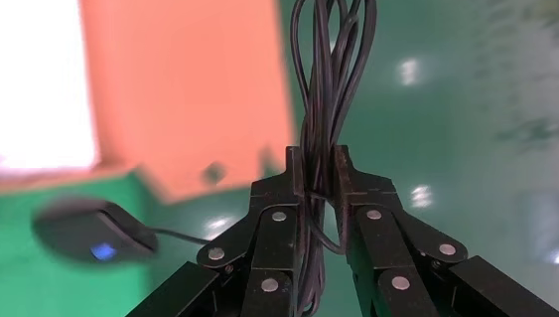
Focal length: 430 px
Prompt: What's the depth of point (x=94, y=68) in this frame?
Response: ~458 millimeters.

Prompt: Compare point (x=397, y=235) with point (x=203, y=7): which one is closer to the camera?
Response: Point (x=397, y=235).

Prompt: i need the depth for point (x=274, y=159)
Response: ~554 millimeters.

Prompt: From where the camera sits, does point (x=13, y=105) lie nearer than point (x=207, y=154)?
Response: Yes.

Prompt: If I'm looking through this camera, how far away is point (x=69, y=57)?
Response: ~450 millimeters.

